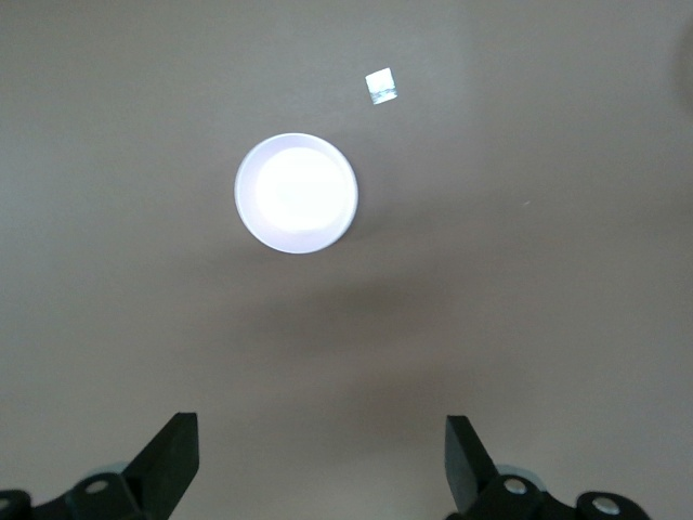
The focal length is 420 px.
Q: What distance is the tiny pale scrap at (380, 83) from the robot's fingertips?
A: 365 millimeters.
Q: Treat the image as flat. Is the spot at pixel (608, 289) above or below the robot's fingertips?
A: Above.
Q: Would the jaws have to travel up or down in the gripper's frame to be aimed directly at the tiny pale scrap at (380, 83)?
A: Up.
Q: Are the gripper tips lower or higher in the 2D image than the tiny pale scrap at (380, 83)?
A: Lower.
